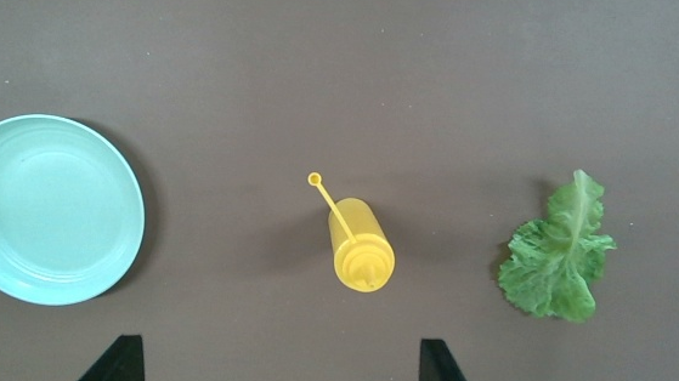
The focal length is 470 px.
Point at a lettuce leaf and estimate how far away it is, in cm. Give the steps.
Position in the image: (559, 254)
Edge pixels: (516, 229), (604, 258)
Apparent span = √((604 - 516)² + (258 - 229)²) = 93 px
Physical span ≈ 10.1 cm
Depth = focal length · physical span / apparent span = 470 · 10.1 / 93 = 51.0 cm
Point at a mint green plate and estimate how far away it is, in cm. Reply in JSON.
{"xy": [45, 206], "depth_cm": 49.3}
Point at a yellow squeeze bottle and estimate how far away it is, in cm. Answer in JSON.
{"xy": [365, 260], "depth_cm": 35.4}
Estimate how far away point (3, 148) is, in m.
0.478
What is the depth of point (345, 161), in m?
0.494
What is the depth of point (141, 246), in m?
0.506
